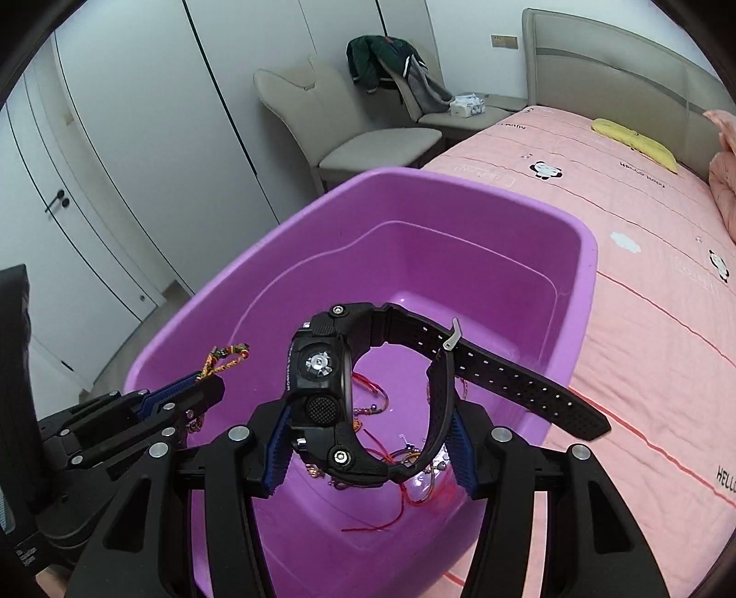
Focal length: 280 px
> Under 20 cm from the camera, pixel 433,452?
yes
> is pixel 367,497 nearer to camera compared to pixel 246,142
yes
> How far away does pixel 166,230 sit from the point where this was shot? [centimeters] Round it.
86 cm, roughly.
> How far does the camera sit from pixel 352,517? [centimeters] Round it.
Maybe 24 cm.
